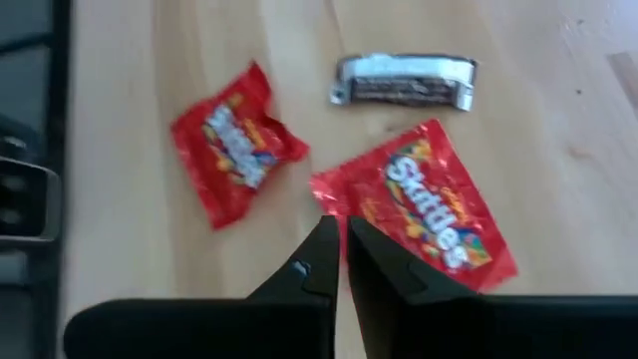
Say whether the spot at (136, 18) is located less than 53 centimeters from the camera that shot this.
yes
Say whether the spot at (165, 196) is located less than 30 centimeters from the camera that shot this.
yes
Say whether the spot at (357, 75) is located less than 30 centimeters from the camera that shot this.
yes
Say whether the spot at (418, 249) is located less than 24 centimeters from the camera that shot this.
yes
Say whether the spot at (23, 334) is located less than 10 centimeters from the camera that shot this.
no
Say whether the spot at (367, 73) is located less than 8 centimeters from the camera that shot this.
no
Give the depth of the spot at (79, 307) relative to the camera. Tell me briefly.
Roughly 17.7 centimeters.
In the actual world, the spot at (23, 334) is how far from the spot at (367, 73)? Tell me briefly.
~23.6 centimeters
